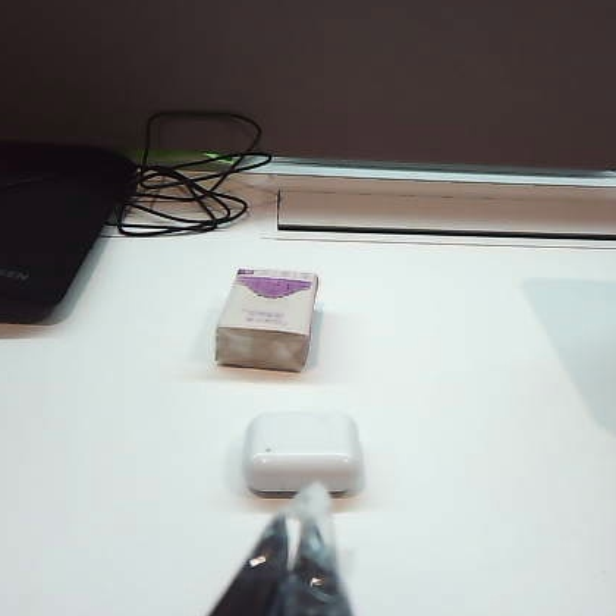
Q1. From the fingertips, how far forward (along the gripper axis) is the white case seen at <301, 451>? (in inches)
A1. around 6.7 inches

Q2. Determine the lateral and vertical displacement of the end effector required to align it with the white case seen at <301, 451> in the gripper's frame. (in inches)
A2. left: 0.8 inches, down: 5.7 inches

